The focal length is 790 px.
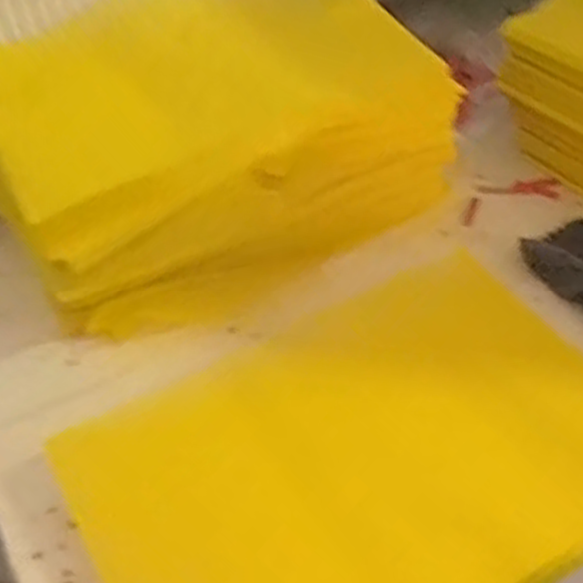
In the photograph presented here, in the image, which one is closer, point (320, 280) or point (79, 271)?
point (79, 271)

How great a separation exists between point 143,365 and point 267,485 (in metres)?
0.199

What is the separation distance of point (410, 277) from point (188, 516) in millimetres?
251

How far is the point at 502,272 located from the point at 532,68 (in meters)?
0.192

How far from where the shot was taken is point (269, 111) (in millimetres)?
658

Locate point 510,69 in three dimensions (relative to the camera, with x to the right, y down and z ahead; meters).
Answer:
(0.205, -0.204, 0.752)

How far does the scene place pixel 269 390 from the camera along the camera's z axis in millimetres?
576

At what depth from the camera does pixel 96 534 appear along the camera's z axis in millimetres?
505

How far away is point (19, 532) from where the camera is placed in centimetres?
55.8

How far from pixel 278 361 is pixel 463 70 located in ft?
1.726

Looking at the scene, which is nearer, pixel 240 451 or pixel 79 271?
pixel 240 451

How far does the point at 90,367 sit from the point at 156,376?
53mm

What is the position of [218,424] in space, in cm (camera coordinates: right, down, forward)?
(-5.0, 9.3, 55.5)

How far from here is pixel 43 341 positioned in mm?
719

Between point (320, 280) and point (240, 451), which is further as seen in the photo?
point (320, 280)

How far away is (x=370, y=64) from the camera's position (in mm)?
686

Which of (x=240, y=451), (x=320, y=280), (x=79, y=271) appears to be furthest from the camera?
(x=320, y=280)

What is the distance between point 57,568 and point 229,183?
0.319 metres

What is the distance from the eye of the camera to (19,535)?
557 mm

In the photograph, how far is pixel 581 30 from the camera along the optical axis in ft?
2.242

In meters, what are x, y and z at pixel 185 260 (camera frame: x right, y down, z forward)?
(-0.083, -0.022, 0.667)

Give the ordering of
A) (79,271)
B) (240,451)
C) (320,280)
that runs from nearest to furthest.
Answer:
(240,451) < (79,271) < (320,280)

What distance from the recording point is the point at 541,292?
65.0 centimetres
